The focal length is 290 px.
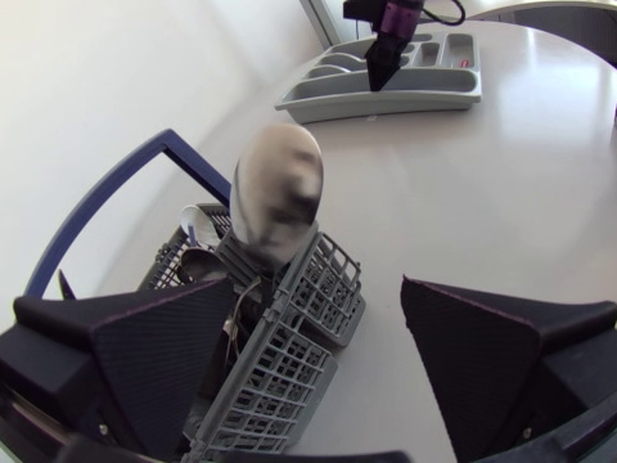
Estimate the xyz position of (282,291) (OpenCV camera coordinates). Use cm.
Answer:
(-1.5, 3.5, 16.7)

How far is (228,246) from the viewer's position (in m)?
0.219

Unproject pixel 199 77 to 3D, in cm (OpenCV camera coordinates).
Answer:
(-31.1, -42.7, 69.9)

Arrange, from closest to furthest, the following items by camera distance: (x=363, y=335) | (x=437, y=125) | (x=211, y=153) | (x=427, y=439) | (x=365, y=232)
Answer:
(x=427, y=439) → (x=363, y=335) → (x=365, y=232) → (x=437, y=125) → (x=211, y=153)

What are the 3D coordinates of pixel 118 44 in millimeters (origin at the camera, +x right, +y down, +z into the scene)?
(-468, -441, 486)

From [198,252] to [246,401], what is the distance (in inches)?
4.50

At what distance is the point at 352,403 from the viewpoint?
0.682 ft

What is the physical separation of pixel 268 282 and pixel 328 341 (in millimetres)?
113

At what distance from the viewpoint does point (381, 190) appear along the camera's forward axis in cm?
33.4

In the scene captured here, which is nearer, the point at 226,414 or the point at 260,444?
the point at 226,414

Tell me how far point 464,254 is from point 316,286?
0.145 m

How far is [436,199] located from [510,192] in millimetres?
84

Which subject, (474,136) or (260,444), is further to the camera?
(474,136)

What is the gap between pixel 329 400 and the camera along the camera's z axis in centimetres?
21.7

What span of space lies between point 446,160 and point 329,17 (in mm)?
702

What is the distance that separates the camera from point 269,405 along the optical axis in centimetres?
16.9

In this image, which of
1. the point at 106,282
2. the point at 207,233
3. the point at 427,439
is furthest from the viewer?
the point at 106,282

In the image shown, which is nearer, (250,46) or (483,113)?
(483,113)

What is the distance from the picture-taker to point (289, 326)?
176 mm

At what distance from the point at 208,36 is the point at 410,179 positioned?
75.2 centimetres

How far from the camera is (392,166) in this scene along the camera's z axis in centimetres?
35.1

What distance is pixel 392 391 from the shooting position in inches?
7.87

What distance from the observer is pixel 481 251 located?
23.2 centimetres
